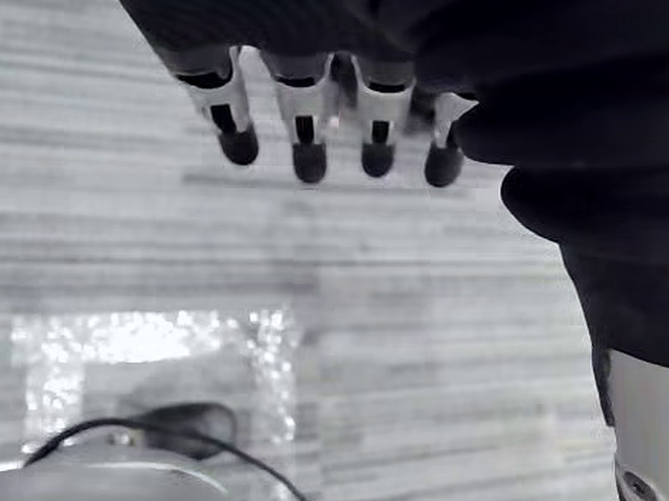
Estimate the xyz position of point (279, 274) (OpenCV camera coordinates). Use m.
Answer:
(-0.075, 0.034, 0.597)

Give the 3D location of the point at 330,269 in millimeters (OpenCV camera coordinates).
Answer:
(-5, 27, 612)

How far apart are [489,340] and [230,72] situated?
0.613 metres

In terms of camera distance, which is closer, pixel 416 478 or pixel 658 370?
pixel 658 370

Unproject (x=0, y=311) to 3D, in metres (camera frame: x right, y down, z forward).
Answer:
(-0.397, 0.073, 0.533)

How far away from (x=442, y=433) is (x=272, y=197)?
415 mm

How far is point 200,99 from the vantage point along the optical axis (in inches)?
5.90

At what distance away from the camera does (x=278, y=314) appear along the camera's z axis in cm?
58.8

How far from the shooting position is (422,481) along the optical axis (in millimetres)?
602

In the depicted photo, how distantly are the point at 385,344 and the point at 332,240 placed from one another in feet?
0.548

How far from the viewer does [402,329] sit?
2.045 ft

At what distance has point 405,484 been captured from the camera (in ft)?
1.958

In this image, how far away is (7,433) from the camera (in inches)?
20.34

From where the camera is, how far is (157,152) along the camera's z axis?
59.7cm

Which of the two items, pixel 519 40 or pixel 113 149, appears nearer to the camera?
pixel 519 40

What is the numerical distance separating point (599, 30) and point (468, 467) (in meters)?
0.688

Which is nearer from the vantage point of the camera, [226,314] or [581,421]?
[226,314]

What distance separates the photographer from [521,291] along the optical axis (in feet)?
2.214

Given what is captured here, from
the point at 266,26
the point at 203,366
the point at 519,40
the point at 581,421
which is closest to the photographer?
the point at 519,40

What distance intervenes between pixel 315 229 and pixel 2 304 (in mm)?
390

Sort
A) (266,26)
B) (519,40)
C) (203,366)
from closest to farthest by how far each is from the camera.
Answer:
(519,40), (266,26), (203,366)

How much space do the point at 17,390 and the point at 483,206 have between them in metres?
0.672

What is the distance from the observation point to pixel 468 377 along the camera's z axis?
0.636 metres
